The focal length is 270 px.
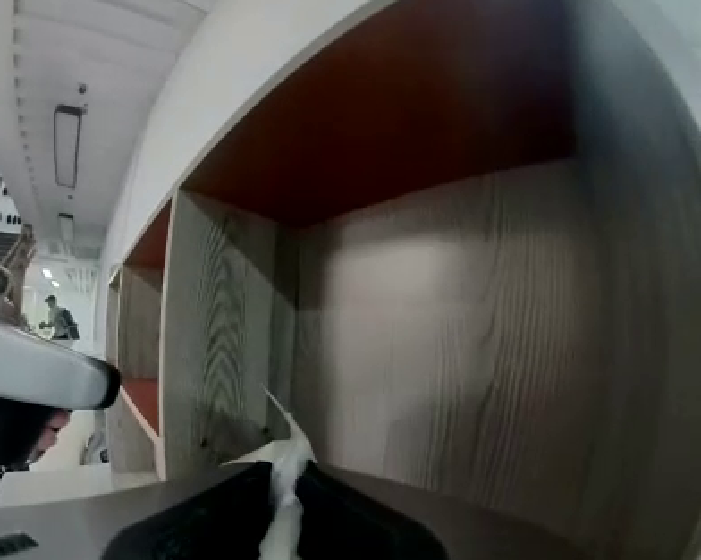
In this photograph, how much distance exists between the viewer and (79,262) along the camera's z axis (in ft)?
12.212

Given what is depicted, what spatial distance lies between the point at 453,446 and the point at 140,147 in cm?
234.9

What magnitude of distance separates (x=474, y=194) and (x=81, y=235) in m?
5.766

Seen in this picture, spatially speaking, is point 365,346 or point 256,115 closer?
point 256,115

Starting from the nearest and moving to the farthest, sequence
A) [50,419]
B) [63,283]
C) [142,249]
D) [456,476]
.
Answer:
[50,419]
[456,476]
[142,249]
[63,283]

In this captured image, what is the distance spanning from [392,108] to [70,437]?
1529 millimetres

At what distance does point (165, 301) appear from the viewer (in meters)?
0.165

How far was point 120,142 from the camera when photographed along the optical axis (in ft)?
6.193

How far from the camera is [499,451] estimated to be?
5.63 inches

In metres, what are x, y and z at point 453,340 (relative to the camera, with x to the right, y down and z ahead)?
(0.070, 0.039, 0.179)

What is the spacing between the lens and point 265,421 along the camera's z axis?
0.215m

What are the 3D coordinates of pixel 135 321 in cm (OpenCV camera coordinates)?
(-36.4, 5.8, 36.4)

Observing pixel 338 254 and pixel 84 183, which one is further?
pixel 84 183

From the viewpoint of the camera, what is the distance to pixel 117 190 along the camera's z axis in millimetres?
2538

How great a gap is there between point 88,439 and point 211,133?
137.4cm

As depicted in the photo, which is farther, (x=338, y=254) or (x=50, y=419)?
(x=338, y=254)

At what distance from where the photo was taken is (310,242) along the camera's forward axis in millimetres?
273

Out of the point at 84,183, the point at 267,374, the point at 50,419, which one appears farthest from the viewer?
the point at 84,183

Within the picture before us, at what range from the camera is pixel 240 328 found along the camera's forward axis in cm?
21.1

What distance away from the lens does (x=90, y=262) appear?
3849 mm

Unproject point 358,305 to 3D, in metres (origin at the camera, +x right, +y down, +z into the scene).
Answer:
(0.007, 0.021, 0.228)

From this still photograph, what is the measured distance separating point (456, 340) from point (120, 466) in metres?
0.874

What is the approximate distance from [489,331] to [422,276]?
2.36 inches
